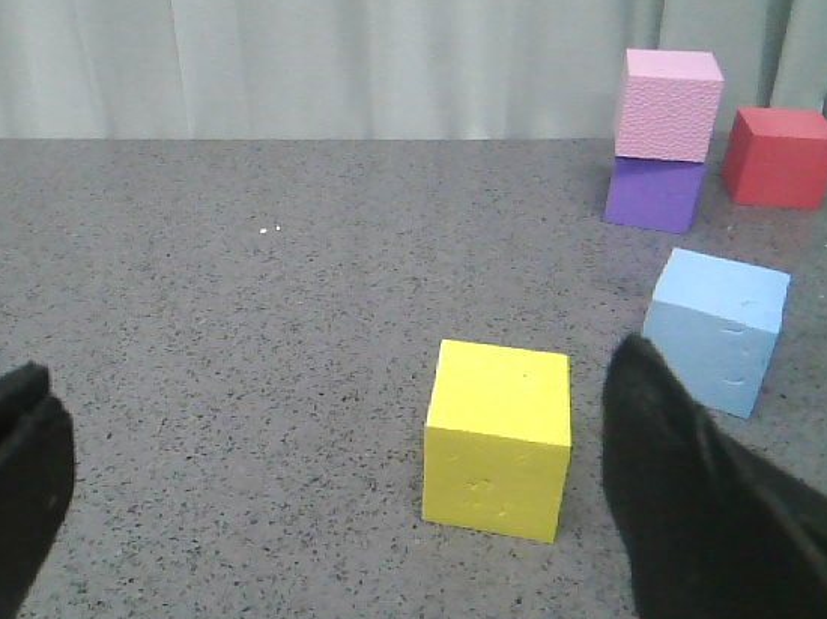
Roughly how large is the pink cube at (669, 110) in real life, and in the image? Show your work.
Physical span ≈ 7.7 cm
Edges: (666, 158), (673, 52)
Span in the image = sqrt((673 - 666)^2 + (158 - 52)^2) = 106 px
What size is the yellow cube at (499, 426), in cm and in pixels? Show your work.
Physical span ≈ 8.3 cm
Edges: (485, 529), (511, 348)
Span in the image = sqrt((511 - 485)^2 + (529 - 348)^2) = 183 px
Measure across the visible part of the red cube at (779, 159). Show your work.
Physical span ≈ 7.7 cm
Edges: (776, 206), (783, 109)
Span in the image = sqrt((783 - 776)^2 + (206 - 109)^2) = 97 px
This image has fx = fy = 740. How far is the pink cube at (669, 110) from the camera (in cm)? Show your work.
Depth = focal length * physical span / span in the image = 740 * 7.7 / 106 = 53.8 cm
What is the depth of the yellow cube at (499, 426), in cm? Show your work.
Depth = focal length * physical span / span in the image = 740 * 8.3 / 183 = 33.6 cm
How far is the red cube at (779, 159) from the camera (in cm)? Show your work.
Depth = focal length * physical span / span in the image = 740 * 7.7 / 97 = 58.7 cm
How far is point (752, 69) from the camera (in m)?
0.666
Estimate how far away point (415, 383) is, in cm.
42.5
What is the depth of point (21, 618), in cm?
31.0
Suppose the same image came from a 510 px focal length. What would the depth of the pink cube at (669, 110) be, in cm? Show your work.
Depth = focal length * physical span / span in the image = 510 * 7.7 / 106 = 37.0 cm
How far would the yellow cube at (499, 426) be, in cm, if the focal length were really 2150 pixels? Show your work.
Depth = focal length * physical span / span in the image = 2150 * 8.3 / 183 = 97.5 cm
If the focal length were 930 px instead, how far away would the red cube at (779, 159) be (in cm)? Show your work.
Depth = focal length * physical span / span in the image = 930 * 7.7 / 97 = 73.8 cm
